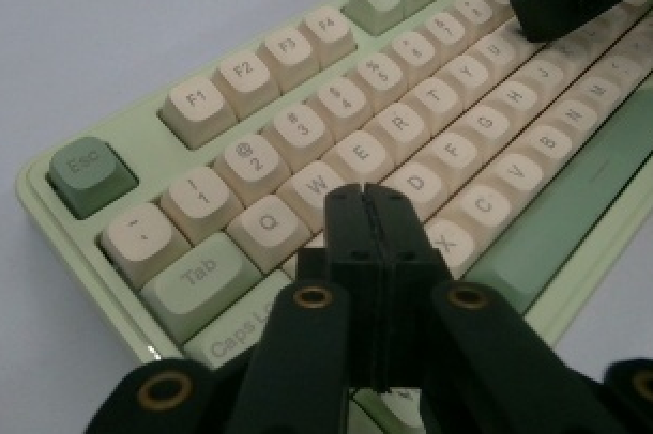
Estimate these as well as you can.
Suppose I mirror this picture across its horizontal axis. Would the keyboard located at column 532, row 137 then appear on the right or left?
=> right
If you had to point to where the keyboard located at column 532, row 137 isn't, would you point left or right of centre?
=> left
